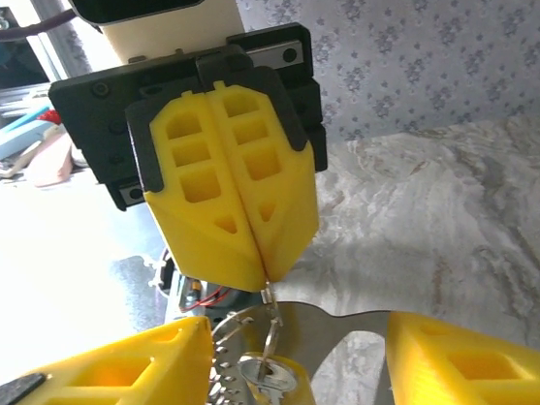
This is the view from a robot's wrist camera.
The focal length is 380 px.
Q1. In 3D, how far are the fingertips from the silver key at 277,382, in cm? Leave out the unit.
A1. 3.0

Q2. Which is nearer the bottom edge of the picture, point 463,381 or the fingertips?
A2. point 463,381

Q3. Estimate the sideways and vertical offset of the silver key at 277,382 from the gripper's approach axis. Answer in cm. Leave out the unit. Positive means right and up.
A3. (-0.6, -2.8)

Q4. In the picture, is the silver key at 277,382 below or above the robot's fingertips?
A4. below

